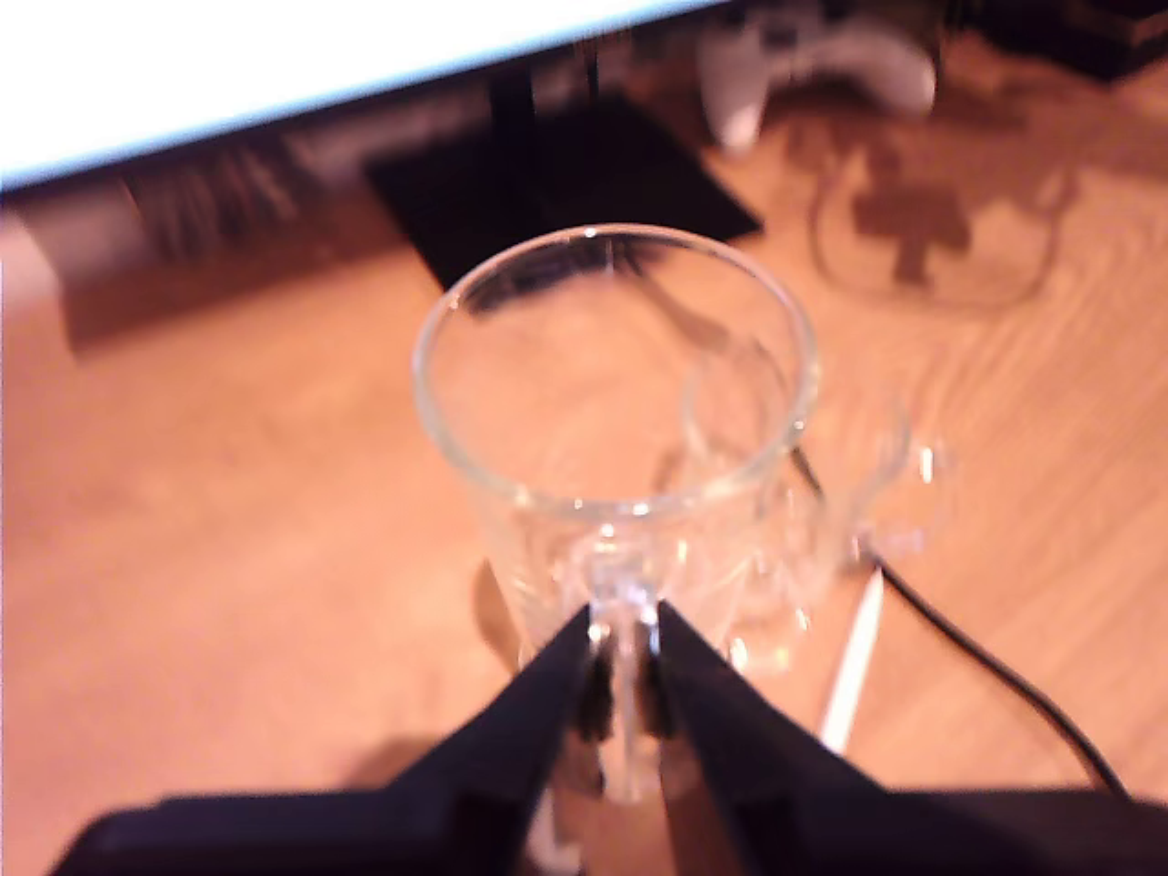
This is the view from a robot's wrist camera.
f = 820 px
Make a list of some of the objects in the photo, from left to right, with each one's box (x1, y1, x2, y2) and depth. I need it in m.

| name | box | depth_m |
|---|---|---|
| computer monitor | [0, 0, 754, 285] | 0.296 |
| white game controller | [697, 0, 938, 153] | 0.522 |
| white stylus pen | [819, 569, 883, 754] | 0.303 |

